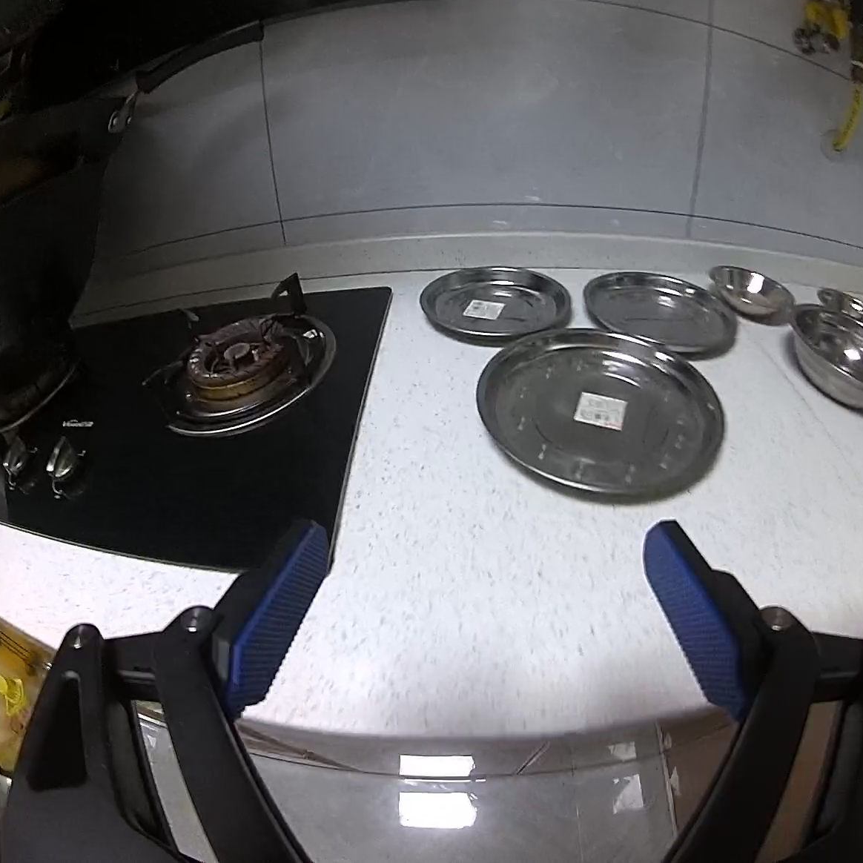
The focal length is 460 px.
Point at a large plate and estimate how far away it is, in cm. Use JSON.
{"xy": [602, 412], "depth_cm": 37.4}
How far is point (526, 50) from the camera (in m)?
0.431
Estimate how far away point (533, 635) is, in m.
0.227
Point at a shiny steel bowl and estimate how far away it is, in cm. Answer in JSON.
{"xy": [841, 339], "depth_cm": 42.9}
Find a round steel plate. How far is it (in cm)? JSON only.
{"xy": [486, 305], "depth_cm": 52.0}
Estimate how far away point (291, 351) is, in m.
0.421
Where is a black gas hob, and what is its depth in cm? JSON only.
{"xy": [157, 493], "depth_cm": 28.9}
